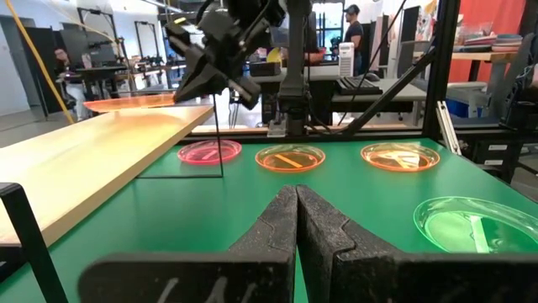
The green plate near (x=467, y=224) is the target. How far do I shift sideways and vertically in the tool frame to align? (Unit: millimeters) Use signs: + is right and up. +262, -164
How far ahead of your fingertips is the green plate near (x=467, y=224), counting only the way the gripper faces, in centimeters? 22.2
